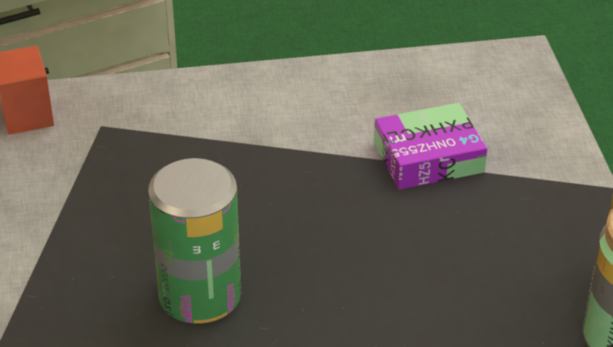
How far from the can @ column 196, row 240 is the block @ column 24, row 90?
30 centimeters.
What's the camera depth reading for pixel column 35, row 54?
129 centimeters.
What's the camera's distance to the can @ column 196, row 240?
105 centimeters.
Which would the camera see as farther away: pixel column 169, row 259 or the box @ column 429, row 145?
The box @ column 429, row 145.
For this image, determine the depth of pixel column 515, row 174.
125 centimeters.
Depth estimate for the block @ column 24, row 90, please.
127 centimeters.
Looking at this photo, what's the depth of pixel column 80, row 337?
110 centimeters.
